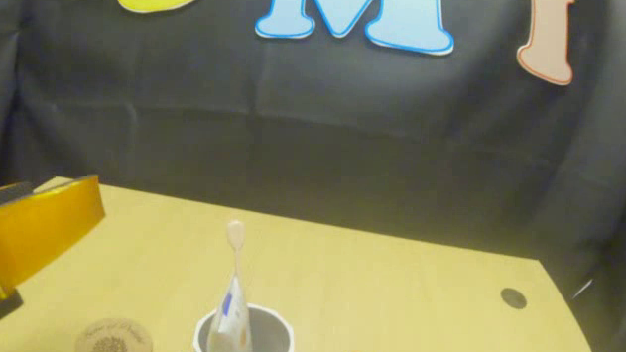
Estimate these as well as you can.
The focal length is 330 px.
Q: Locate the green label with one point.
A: I don't see a green label.
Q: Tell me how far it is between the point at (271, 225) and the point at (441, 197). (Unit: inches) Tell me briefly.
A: approx 12.6 inches
